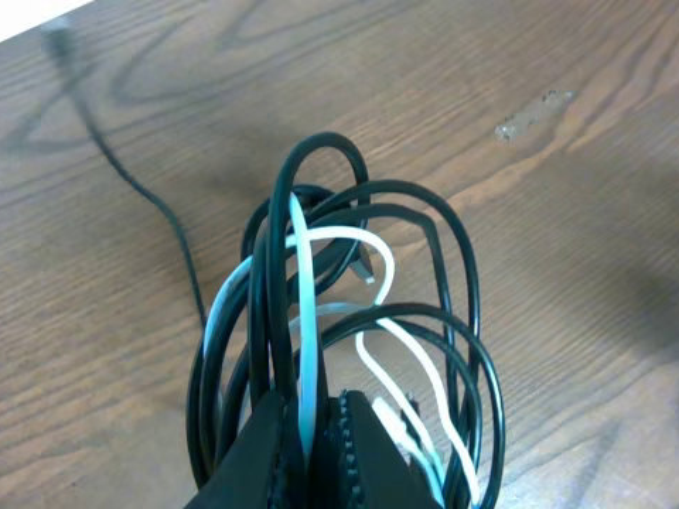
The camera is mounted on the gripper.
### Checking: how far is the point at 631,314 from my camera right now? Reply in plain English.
Somewhere near 356 millimeters.

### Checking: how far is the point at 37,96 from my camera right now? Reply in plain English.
Somewhere near 374 millimeters.

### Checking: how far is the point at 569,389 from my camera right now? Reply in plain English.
Somewhere near 337 millimeters.

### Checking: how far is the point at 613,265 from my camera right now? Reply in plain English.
Somewhere near 366 millimeters.

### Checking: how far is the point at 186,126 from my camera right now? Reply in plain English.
Somewhere near 375 millimeters.

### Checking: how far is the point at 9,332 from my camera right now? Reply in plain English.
Somewhere near 319 millimeters.

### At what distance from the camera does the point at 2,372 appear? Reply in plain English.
The point at 2,372 sits about 311 millimeters away.

